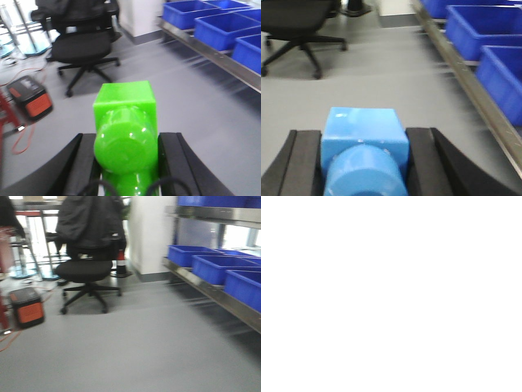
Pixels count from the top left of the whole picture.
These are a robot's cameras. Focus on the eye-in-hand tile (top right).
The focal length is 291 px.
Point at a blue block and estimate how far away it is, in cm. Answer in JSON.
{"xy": [365, 127], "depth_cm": 10.6}
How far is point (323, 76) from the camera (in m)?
1.931
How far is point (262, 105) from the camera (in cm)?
172.2
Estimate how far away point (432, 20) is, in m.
1.774
